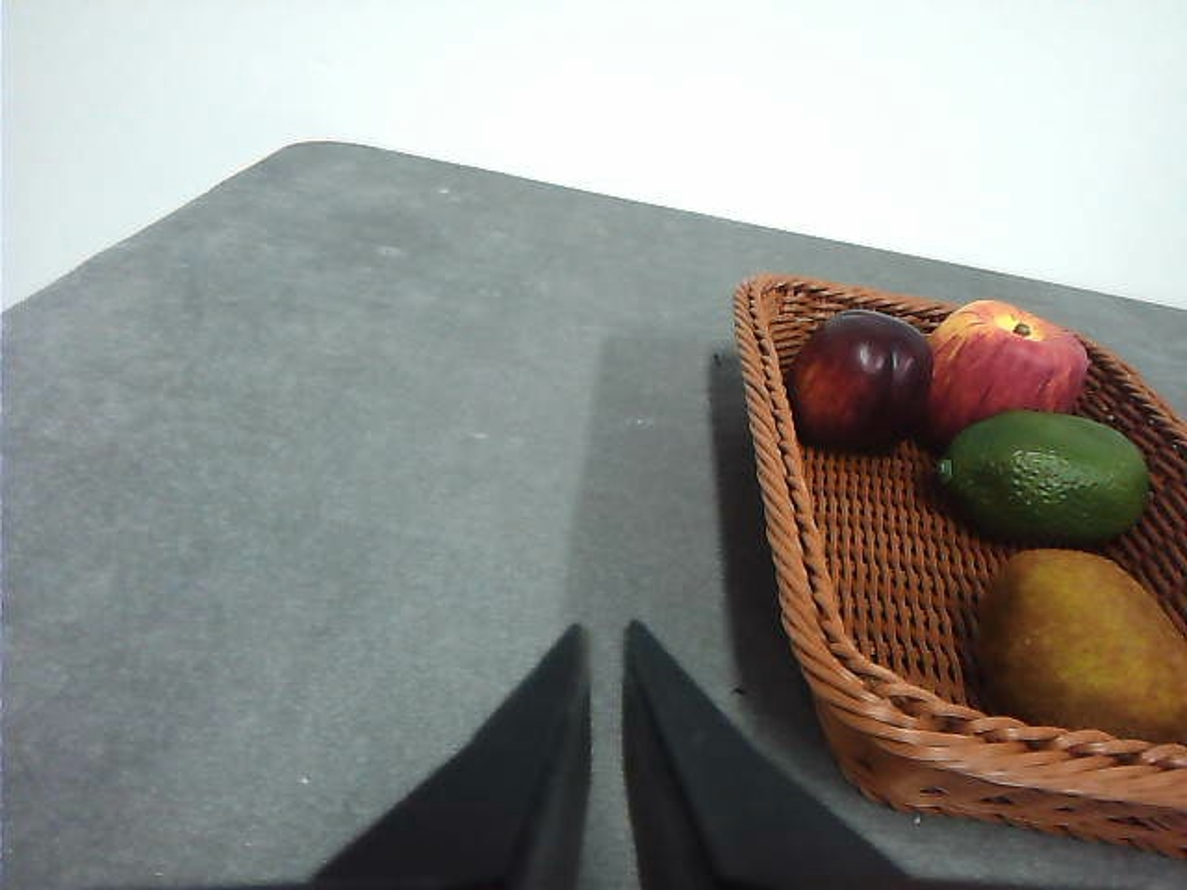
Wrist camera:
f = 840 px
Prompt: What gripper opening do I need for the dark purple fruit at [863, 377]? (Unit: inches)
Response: About 2.4 inches.

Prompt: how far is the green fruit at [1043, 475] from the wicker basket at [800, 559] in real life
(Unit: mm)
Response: Somewhere around 144 millimetres.

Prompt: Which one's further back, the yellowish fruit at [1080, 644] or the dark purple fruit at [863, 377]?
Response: I think the dark purple fruit.

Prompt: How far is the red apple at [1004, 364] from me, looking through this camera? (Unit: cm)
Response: Its depth is about 36.7 centimetres.

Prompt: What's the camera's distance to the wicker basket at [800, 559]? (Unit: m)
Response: I'd estimate 0.244 metres.

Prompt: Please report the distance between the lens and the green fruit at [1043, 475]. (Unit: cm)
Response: I'd estimate 33.0 centimetres.

